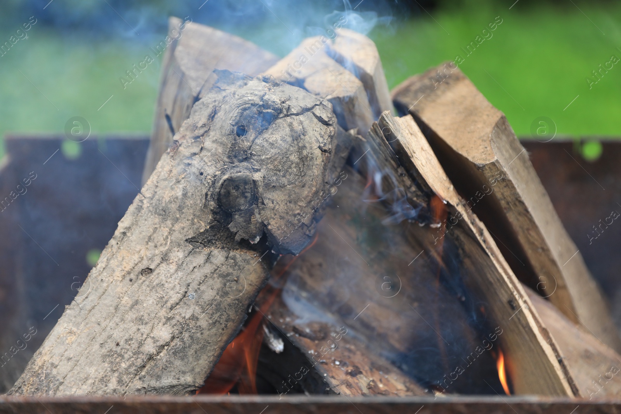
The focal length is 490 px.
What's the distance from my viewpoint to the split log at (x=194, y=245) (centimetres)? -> Looks like 32.3 centimetres.
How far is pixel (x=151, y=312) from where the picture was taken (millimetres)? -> About 308 millimetres from the camera.
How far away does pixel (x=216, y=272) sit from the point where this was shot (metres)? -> I'd estimate 0.322 metres.
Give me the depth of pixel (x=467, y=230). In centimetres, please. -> I'd estimate 34.7 centimetres.
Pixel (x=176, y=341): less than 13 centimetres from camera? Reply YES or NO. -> NO
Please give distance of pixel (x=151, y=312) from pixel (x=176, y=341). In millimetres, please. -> Best guess: 24 millimetres.
